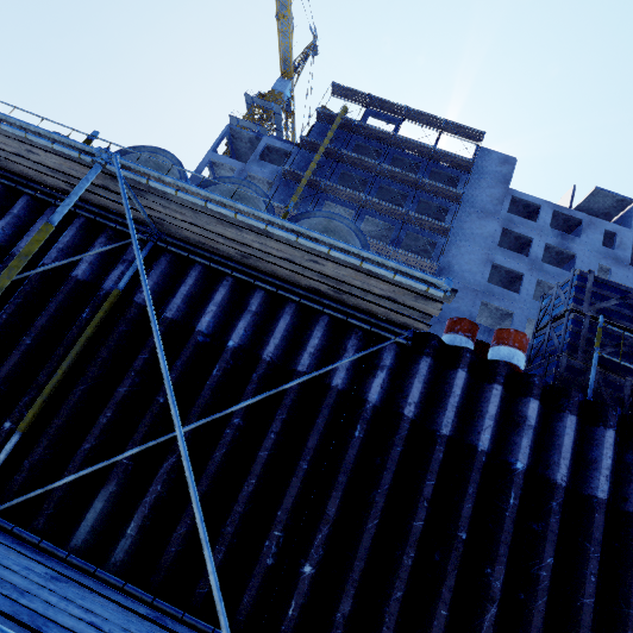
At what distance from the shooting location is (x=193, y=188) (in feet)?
13.5

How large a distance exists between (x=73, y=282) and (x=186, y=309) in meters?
1.64

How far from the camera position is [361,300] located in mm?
4857

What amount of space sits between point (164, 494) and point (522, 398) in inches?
185

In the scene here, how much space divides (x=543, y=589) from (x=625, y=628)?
0.93m

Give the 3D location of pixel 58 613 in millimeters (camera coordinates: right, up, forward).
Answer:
(-2152, -2482, 3188)

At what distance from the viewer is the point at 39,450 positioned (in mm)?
4611

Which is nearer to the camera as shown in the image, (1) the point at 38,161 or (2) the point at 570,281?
(1) the point at 38,161

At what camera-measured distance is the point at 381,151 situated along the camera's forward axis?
125 ft

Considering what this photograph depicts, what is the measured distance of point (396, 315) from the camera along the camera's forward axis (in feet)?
15.8

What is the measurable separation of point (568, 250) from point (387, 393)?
3691cm

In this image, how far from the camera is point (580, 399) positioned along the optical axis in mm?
5003

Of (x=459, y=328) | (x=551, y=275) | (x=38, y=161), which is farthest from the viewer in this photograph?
(x=551, y=275)

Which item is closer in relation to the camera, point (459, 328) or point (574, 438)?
point (574, 438)

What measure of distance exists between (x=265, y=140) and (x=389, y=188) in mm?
13123

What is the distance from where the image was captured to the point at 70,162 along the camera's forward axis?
4860 mm

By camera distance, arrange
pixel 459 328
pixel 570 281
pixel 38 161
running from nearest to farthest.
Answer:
pixel 38 161 → pixel 459 328 → pixel 570 281

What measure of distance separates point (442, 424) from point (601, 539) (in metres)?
2.18

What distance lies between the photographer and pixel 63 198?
19.2 ft

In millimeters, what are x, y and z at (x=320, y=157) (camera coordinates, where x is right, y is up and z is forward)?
(396, 14345, 34600)

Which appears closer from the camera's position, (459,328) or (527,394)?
(527,394)

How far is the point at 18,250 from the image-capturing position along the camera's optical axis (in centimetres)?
563

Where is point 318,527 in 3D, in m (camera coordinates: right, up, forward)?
(0.02, -2.44, 4.37)
